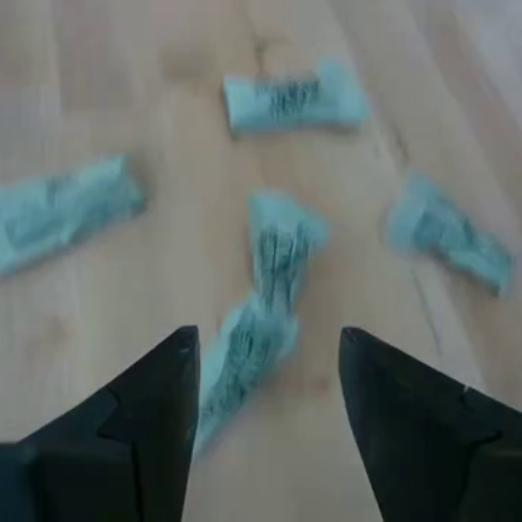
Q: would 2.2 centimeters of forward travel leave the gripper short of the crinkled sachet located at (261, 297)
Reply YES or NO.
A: YES
